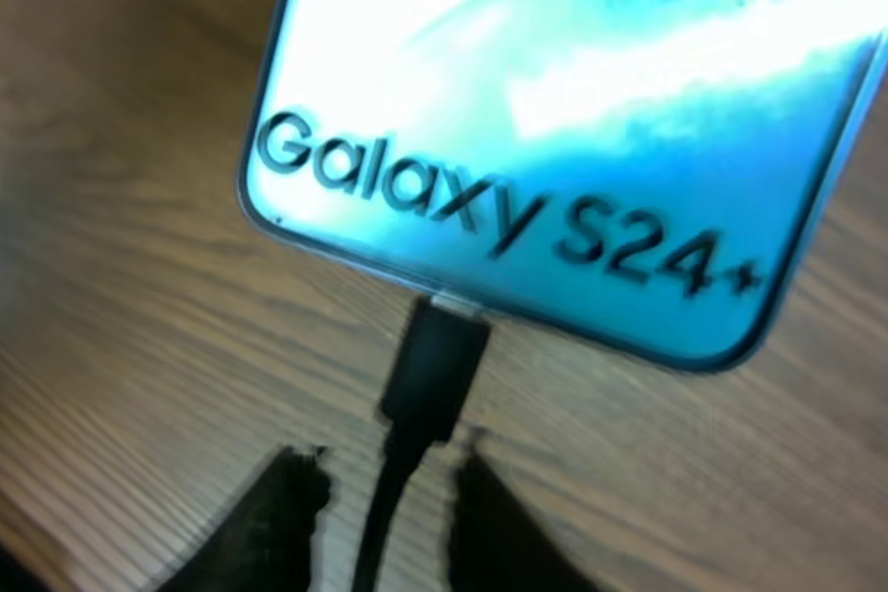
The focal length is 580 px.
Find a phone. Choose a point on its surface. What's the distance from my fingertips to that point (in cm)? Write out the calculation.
Where the fingertips would meet: pixel (390, 480), depth ~ 9.5 cm
Phone: pixel (559, 122), depth ~ 7.3 cm
Ahead = object depth - fingertip depth = 7.3 - 9.5 = -2.2 cm
Right of the fingertips ~ 2.1 cm
Down from the fingertips ~ -5.3 cm
Distance = sqrt(ahead**2 + right**2 + down**2) = sqrt((-2.2)**2 + 2.1**2 + (-5.3)**2) = 6.1 cm
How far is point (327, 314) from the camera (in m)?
0.284
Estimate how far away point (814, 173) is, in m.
0.067
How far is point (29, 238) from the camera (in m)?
0.318
